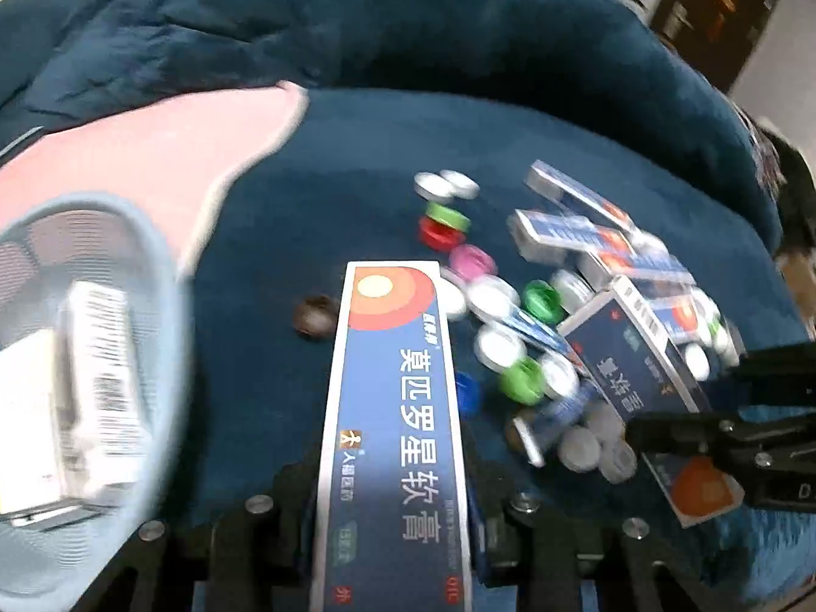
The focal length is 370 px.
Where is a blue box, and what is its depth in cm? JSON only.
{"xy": [393, 420], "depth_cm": 10.4}
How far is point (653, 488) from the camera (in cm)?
23.1
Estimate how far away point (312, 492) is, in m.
0.086
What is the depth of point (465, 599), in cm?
6.8
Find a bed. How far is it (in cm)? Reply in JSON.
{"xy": [339, 178], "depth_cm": 34.1}
